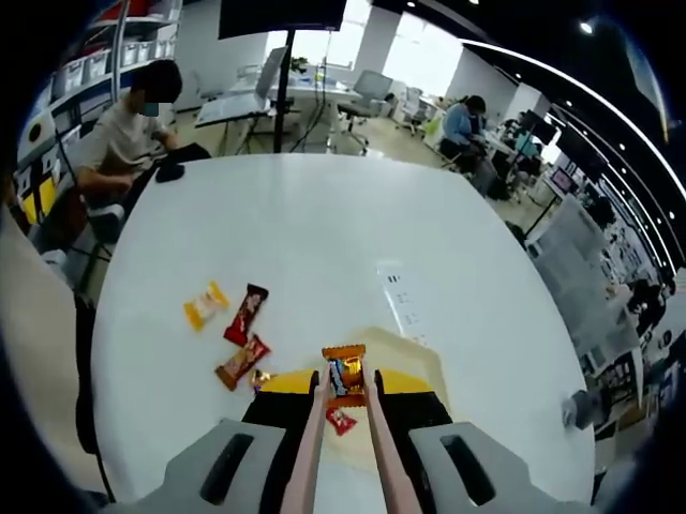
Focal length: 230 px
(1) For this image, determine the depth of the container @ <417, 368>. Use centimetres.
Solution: 30.8
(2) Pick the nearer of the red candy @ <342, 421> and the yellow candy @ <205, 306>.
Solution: red candy
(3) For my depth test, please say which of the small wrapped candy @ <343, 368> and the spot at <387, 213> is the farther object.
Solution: spot at <387, 213>
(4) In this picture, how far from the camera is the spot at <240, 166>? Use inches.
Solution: 21.4
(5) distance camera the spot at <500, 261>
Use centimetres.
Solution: 54.7
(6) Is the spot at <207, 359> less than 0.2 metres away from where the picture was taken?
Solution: no
